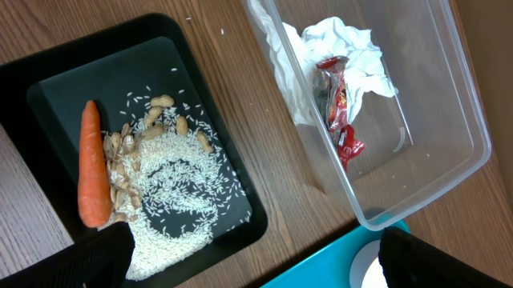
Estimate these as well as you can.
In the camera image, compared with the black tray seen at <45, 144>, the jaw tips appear lower.
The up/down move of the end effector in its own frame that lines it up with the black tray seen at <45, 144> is 5 centimeters down.
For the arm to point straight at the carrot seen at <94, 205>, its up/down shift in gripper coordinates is 10 centimeters down.
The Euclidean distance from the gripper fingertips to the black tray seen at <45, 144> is 29 centimeters.
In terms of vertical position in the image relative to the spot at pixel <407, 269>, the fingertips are further up.
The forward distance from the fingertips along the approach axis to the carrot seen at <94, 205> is 14 centimeters.
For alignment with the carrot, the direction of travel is left.
